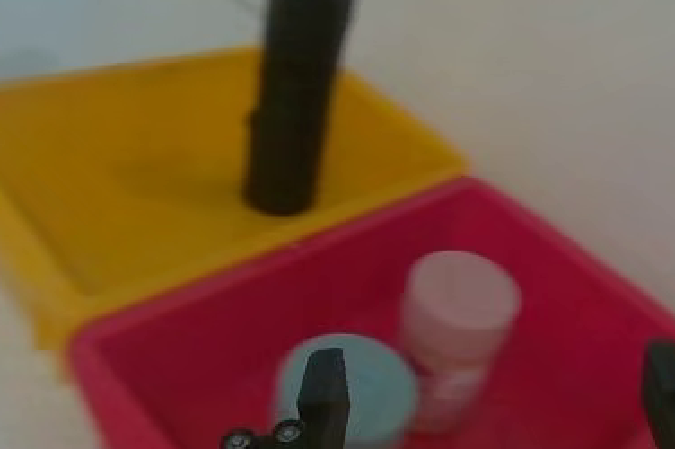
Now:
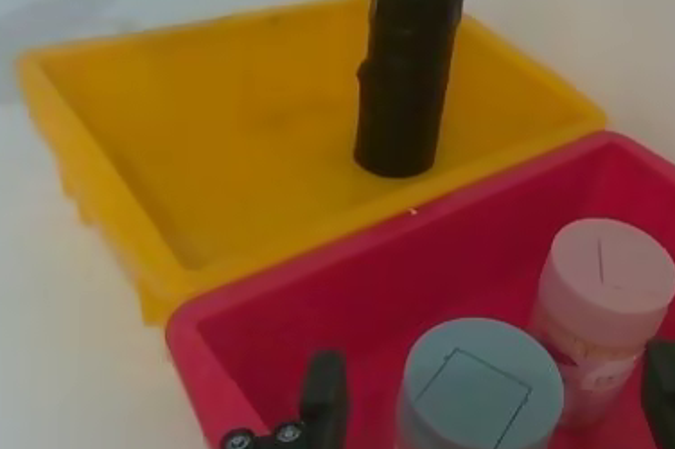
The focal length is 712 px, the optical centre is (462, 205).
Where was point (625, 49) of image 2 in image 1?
[488, 104]
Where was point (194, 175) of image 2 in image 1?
[84, 211]
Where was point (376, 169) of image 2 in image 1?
[260, 207]
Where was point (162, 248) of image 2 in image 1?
[62, 277]
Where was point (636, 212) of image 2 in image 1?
[491, 247]
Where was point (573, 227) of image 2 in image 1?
[431, 258]
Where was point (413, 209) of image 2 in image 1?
[294, 243]
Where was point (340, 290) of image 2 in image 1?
[226, 314]
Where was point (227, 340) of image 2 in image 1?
[122, 358]
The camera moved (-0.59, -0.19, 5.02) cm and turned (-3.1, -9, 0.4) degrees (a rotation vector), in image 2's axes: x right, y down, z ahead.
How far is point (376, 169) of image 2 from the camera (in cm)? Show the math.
Same point in image 1: (260, 207)
Lens distortion: small
With the camera's turn undone = (260, 207) rotated by (3.1, 9, -0.4) degrees = (376, 170)
Parallax in y = 170 − 169 = 1 px, too small to triangulate
Depth by eye ≈ 41.0 cm
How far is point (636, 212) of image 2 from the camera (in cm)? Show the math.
Same point in image 1: (491, 247)
Lens distortion: small
With the camera's turn undone = (491, 247) rotated by (3.1, 9, -0.4) degrees = (605, 208)
Parallax in x = 605 − 636 = -31 px
Pixels from centre = 605 − 462 = 143 px
Depth = (focal length × move right − pixels from centre × move ahead) / parallax = (712 × (-0.59) − 143 × 5.02) / (-31) = (-420.08 − 717.86) / (-31) = -1137.94 / (-31) = 36.7 cm
